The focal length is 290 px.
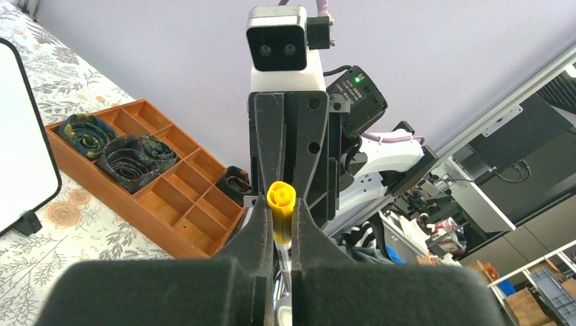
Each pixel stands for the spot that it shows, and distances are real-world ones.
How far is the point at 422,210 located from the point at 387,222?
213 millimetres

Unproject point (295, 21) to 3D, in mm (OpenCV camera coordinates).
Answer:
(4, -97, 195)

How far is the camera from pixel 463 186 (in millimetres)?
968

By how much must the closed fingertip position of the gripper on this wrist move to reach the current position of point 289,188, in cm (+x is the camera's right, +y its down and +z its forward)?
(0.2, -0.9, -2.3)

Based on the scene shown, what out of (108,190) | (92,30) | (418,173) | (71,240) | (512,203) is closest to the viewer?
(71,240)

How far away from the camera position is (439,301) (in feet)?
0.102

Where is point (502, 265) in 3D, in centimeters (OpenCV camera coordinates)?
(285.8, 133.1, 387.5)

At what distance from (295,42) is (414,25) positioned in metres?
0.591

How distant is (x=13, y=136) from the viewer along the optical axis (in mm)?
341

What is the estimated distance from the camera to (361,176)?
0.558 meters

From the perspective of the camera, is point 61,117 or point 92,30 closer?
point 61,117

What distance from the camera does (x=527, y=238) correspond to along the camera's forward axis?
3890mm

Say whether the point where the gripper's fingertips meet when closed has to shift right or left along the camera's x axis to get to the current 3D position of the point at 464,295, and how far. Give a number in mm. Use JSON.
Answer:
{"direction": "right", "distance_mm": 21}

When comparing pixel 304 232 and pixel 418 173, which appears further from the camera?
pixel 418 173

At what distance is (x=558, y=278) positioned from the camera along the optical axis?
306.9 cm

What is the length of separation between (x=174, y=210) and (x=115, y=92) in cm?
35.8

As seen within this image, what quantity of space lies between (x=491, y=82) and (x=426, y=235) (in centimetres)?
91.1

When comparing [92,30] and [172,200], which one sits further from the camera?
[92,30]

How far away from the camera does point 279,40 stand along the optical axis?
0.205 metres

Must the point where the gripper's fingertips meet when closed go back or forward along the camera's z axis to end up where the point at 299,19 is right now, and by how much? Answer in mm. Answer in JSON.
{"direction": "forward", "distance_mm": 47}

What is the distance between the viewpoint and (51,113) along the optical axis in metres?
0.538

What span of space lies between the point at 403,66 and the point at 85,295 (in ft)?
2.568

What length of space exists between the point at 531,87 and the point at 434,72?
0.229 m

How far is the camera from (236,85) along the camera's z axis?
2.516ft

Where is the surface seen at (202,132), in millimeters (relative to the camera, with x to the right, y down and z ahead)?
(-247, -95, 830)

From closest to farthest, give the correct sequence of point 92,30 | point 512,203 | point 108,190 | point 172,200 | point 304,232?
1. point 304,232
2. point 108,190
3. point 172,200
4. point 92,30
5. point 512,203

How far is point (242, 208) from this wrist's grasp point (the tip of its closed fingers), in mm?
517
